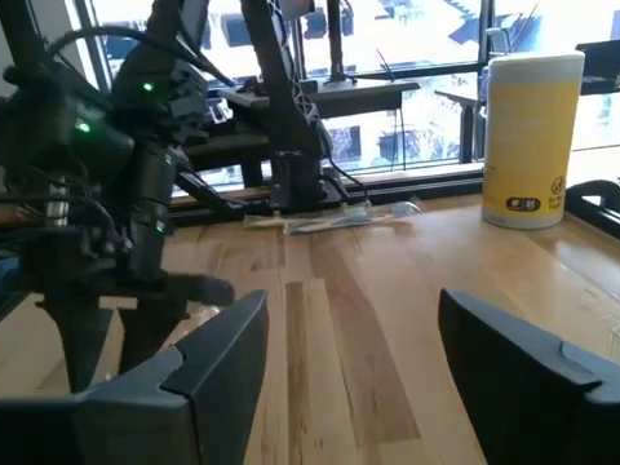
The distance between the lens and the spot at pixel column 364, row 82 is 1.22 meters.
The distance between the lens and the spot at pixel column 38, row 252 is 0.28 meters.
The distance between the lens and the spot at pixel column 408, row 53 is 3.39 meters.
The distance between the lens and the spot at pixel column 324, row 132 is 0.66 meters.
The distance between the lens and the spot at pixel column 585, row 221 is 0.55 meters.
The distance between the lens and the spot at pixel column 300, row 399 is 0.31 meters.
